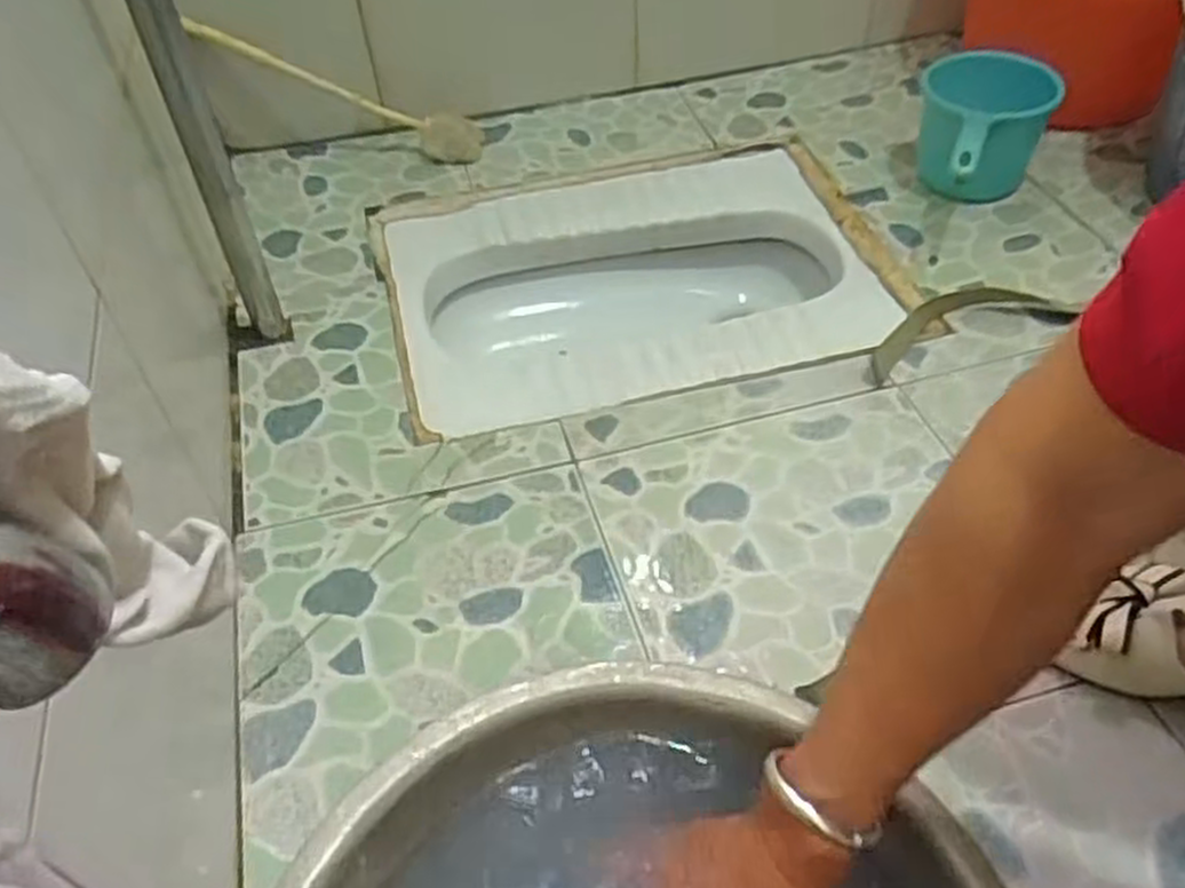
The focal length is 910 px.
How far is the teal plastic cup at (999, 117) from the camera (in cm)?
94.6
